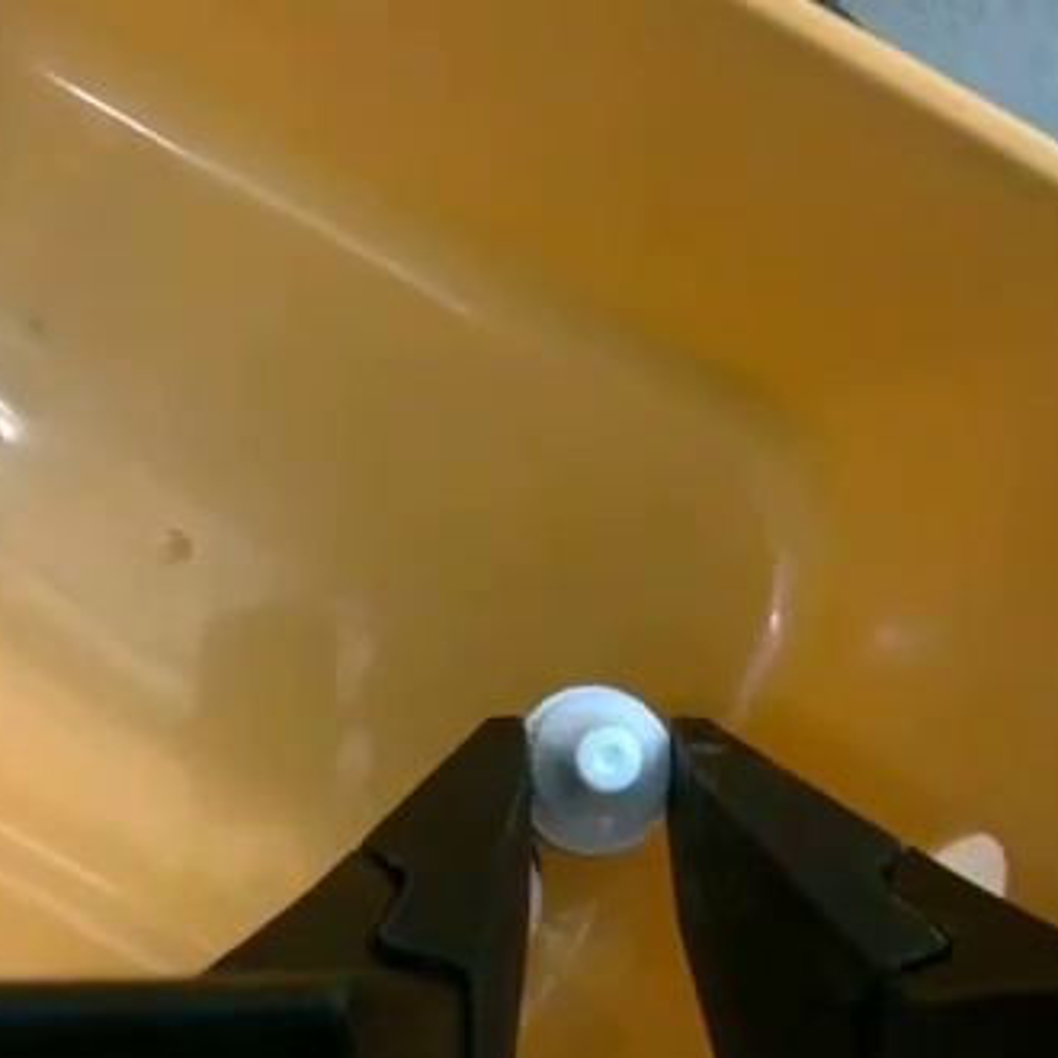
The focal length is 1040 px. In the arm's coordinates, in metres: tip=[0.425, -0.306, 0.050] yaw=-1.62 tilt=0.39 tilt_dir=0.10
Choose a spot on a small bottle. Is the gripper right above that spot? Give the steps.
Small bottle: pixel (594, 771)
Where the gripper would land: (608, 756)
Gap right in the image ≈ -0.002 m
Gap up in the image ≈ 0.000 m
Image right, in the arm's axes = (cos(yaw), sin(yaw)) = (cos(-1.62), sin(-1.62)) = (-0.049, -0.999)
Image up, in the arm's axes = (-sin(yaw), cos(yaw)) = (0.999, -0.049)
Move = gap right × image right + gap up × image up = -0.002 × (-0.049, -0.999) + 0.000 × (0.999, -0.049) = (0.000, 0.002) m
Goal = tip + move = (0.425, -0.306) + (0.000, 0.002) = (0.425, -0.304) m
Length of the move = √(0.000² + 0.002²) = 0.002 m
Lined up (within 0.02 m)? 0.002 < 0.02, so yes
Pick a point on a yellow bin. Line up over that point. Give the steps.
Yellow bin: pixel (1005, 418)
Where the gripper would land: (608, 756)
Gap right in the image ≈ 0.042 m
Gap up in the image ≈ 0.036 m
Image right, in the arm's axes = (cos(yaw), sin(yaw)) = (cos(-1.62), sin(-1.62)) = (-0.049, -0.999)
Image up, in the arm's axes = (-sin(yaw), cos(yaw)) = (0.999, -0.049)
Move = gap right × image right + gap up × image up = 0.042 × (-0.049, -0.999) + 0.036 × (0.999, -0.049) = (0.034, -0.044) m
Goal = tip + move = (0.425, -0.306) + (0.034, -0.044) = (0.459, -0.350) m
Length of the move = √(0.034² + (-0.044)²) = 0.056 m
Lined up already (within 0.02 m)? 0.056 ≥ 0.02, so no
